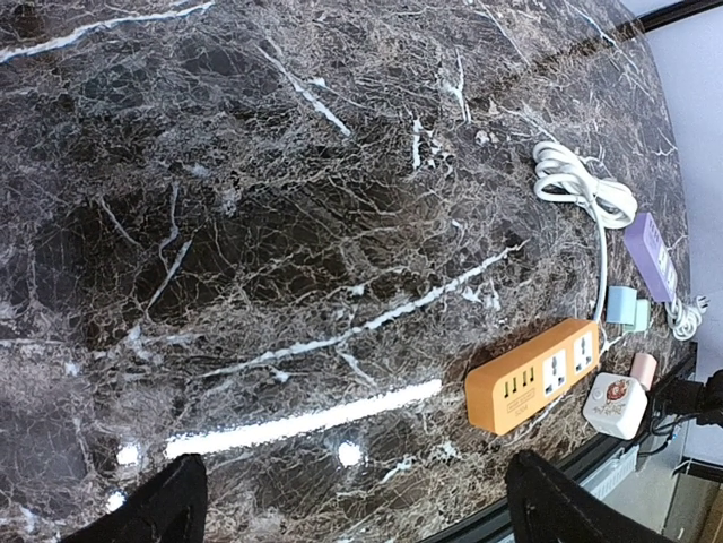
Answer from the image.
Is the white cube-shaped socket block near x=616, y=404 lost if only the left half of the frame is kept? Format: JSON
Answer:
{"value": "yes"}
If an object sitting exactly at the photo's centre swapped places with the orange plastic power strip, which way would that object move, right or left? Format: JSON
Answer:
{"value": "right"}
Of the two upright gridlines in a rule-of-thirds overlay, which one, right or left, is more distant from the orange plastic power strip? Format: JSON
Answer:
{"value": "left"}
